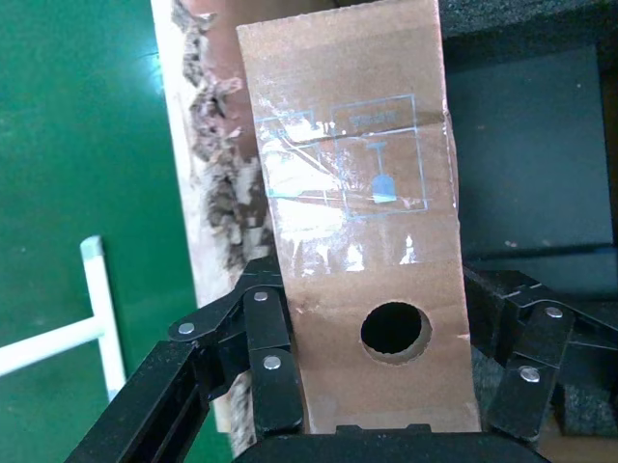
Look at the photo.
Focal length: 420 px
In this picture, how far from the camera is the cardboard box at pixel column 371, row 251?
Estimated at 12.4 centimeters.
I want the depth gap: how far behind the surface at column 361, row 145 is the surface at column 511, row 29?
16.8 centimeters farther.
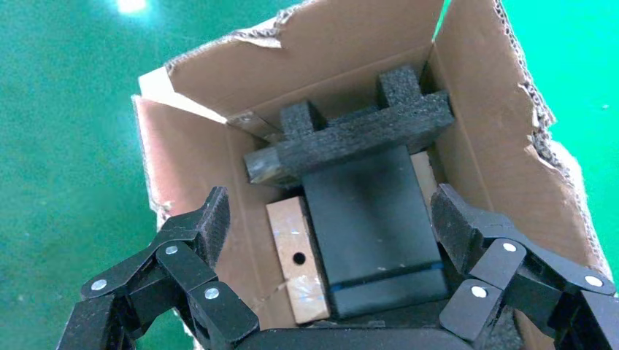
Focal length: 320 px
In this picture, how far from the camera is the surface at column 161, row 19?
Estimated at 47.6 centimeters.
